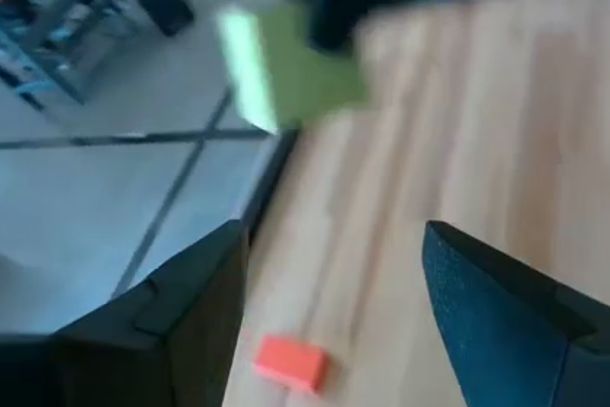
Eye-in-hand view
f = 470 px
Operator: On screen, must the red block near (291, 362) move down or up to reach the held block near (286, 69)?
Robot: up
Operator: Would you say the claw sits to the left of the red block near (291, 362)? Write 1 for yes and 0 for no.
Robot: 0
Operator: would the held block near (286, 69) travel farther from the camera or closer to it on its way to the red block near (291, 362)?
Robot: farther
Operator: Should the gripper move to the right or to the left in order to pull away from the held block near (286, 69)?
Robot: right
